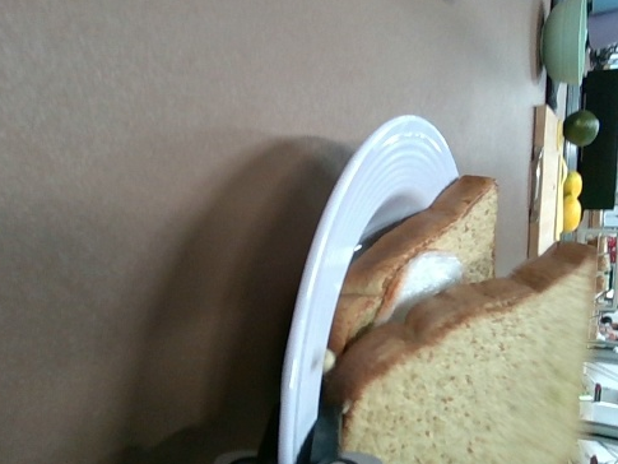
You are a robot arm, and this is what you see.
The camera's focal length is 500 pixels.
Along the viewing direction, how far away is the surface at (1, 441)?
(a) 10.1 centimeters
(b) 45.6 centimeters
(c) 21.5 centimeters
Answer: a
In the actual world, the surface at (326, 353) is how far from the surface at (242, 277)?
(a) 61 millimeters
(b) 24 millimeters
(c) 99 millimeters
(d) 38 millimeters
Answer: d
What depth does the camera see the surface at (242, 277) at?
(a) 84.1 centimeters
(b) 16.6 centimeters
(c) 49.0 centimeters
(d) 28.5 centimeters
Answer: b
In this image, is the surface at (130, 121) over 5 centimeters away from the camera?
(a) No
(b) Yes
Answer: b
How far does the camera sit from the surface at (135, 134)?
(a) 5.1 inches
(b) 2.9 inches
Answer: a
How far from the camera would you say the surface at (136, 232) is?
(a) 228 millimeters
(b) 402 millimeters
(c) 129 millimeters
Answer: c
